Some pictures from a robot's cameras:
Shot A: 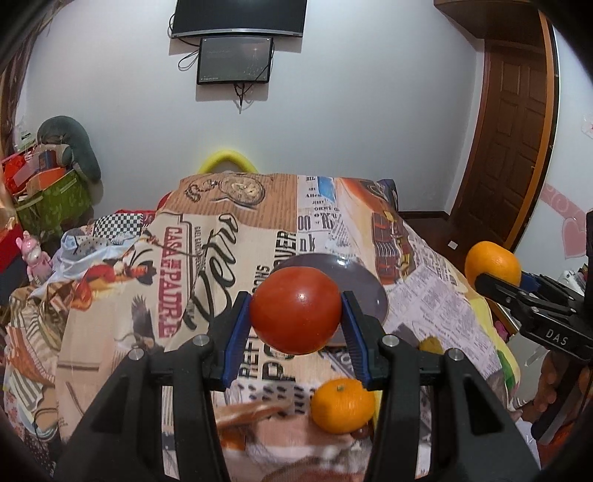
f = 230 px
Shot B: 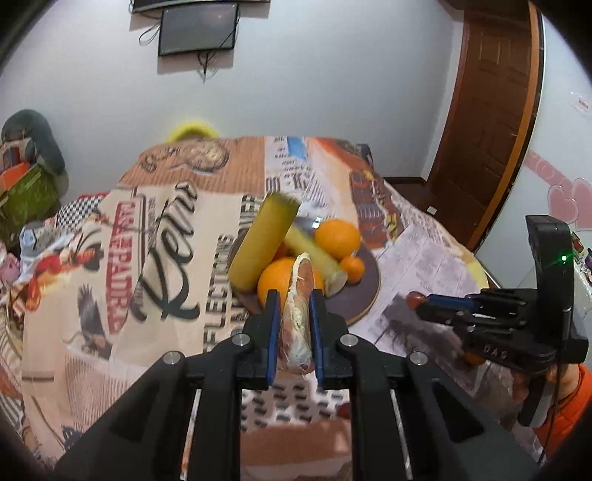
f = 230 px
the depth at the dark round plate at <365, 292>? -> ~263 millimetres
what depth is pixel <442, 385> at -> ~50 millimetres
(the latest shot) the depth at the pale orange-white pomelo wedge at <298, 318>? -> ~102 millimetres
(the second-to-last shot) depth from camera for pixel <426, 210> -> ~1978 millimetres
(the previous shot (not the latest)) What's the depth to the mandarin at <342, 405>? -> ~170 millimetres
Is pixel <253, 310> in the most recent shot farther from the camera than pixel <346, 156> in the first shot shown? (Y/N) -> N
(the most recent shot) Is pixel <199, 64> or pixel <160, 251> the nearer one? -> pixel <160, 251>
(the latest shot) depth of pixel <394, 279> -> ~298 millimetres
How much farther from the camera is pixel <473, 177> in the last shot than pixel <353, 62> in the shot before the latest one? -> 396 millimetres
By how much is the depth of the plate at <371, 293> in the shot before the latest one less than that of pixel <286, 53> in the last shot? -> 614 millimetres
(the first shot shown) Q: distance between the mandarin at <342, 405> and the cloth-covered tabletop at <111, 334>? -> ~303 millimetres
